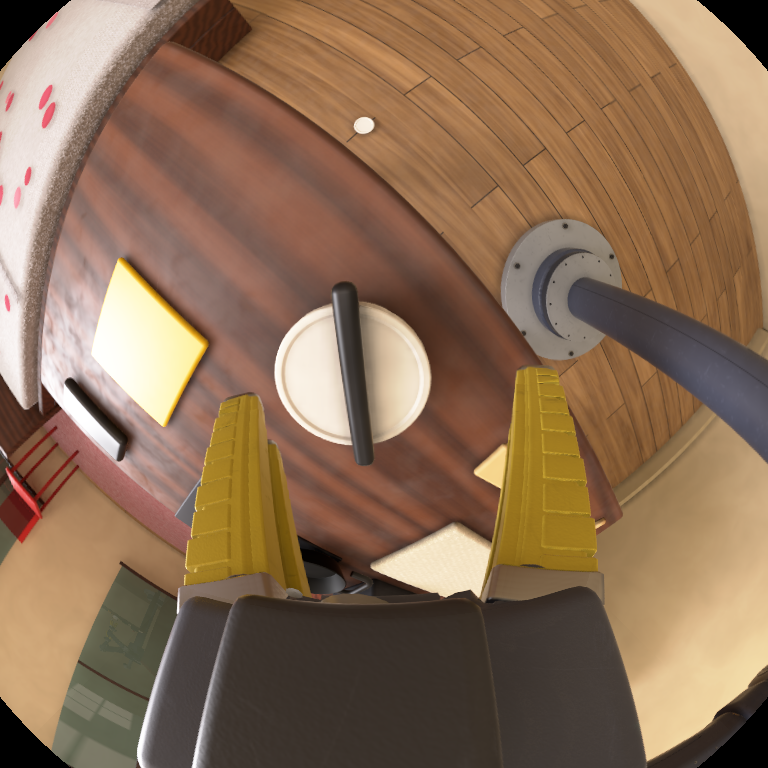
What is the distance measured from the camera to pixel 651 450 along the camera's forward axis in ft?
4.40

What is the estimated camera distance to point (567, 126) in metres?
0.64

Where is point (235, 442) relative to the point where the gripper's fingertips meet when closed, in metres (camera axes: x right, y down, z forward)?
(-0.058, 0.006, -0.045)

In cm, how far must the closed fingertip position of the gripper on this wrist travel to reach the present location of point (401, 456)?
13.8

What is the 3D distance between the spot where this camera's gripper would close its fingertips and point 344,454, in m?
0.14

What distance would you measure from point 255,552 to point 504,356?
0.22m

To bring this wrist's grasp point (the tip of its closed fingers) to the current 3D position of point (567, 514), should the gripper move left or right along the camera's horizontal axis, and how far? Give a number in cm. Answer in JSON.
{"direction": "right", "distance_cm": 4.2}

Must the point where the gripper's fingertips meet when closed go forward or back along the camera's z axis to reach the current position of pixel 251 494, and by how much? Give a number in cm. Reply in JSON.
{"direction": "back", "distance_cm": 6.7}

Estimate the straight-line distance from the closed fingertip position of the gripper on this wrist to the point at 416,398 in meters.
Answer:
0.06

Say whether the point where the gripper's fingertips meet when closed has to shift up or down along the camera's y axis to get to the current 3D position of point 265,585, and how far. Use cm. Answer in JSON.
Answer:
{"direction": "down", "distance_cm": 2.7}

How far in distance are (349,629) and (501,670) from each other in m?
0.03

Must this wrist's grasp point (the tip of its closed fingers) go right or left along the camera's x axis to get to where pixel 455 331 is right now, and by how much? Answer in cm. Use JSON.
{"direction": "right", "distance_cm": 5.1}

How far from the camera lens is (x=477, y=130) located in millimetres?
698

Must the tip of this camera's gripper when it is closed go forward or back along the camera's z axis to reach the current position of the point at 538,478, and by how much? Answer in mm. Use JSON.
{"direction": "back", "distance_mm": 76}

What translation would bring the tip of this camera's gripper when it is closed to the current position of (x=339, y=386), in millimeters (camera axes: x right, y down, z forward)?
(-32, -14, 50)

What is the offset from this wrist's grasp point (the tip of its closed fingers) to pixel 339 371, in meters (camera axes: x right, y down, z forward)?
(-0.031, -0.024, 0.045)

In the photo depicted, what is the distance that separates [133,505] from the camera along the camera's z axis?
1690 mm

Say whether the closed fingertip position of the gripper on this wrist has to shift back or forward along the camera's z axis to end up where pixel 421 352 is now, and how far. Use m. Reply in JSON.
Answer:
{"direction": "forward", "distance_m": 0.036}

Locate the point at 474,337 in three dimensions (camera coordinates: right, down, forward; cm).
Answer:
(6.9, -3.5, 21.8)

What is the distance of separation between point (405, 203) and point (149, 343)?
0.25 metres
